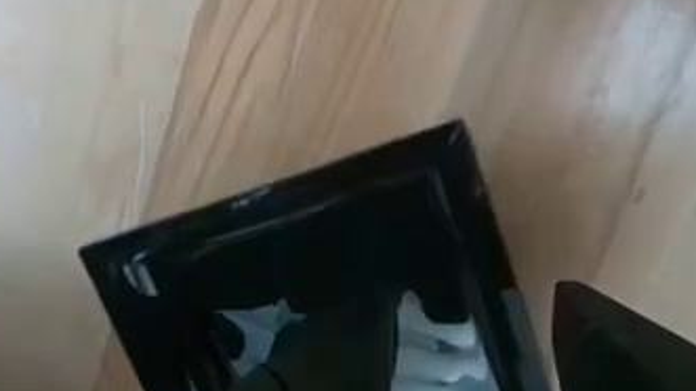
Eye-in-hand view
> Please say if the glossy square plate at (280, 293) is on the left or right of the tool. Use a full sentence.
To bring the tool in line with the glossy square plate at (280, 293), nudge it left.
